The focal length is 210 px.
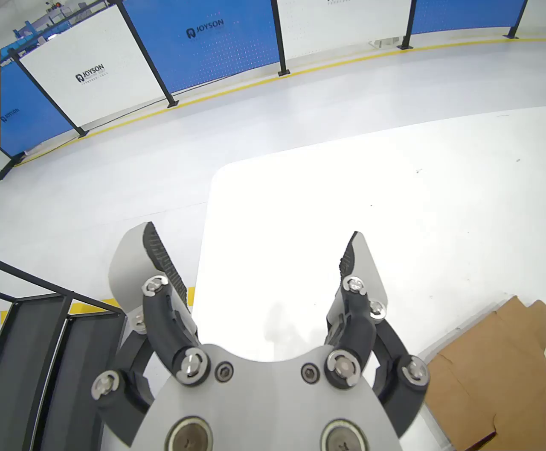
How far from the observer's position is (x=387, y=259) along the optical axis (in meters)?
0.269

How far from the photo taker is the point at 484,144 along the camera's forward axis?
1.120 ft

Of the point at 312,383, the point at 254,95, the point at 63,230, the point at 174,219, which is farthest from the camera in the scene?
the point at 254,95

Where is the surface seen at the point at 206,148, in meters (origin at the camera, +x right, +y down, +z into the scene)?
(-0.513, -0.711, 1.756)

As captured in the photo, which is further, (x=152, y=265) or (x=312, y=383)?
(x=152, y=265)

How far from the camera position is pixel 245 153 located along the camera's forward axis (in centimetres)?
158.6

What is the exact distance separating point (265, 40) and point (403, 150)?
2.483 metres

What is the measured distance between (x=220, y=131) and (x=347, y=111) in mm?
1102

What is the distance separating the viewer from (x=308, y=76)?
6.940 feet

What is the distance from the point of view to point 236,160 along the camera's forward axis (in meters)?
1.560

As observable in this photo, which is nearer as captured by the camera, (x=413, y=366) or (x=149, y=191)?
(x=413, y=366)

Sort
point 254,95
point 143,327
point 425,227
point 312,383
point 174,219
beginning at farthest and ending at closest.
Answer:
point 254,95 → point 174,219 → point 425,227 → point 143,327 → point 312,383

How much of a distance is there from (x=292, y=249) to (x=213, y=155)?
1.598 metres

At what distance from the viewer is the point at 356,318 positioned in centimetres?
7.9

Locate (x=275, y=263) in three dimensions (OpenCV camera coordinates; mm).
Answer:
(14, 47, 293)

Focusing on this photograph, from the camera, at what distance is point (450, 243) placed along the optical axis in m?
0.263

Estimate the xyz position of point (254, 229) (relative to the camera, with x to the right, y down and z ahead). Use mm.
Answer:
(-18, -2, 335)

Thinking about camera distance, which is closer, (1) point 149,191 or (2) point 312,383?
(2) point 312,383

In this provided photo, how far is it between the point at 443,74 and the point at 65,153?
14.017ft

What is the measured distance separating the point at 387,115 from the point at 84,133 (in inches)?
142.08

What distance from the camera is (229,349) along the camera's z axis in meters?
0.235

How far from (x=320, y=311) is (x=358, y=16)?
2.993 metres

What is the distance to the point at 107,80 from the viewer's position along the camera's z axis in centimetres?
222.9
